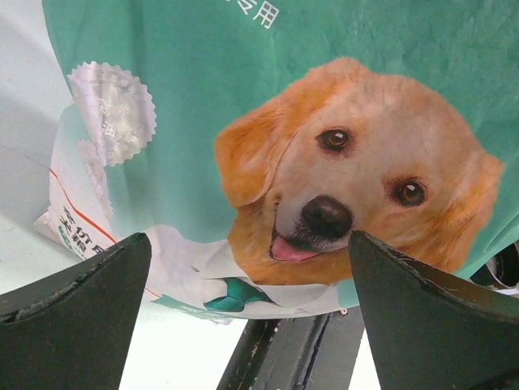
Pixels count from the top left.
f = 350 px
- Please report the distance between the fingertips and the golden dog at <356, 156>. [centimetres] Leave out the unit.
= 5.6
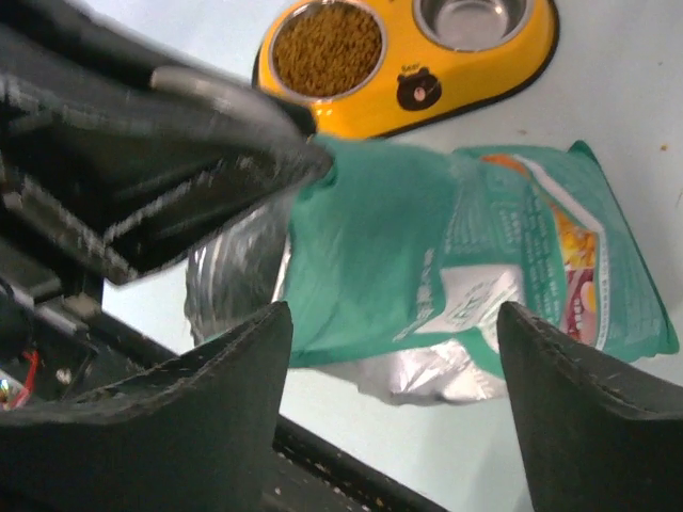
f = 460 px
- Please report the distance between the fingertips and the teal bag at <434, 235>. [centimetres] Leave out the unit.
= 8.7
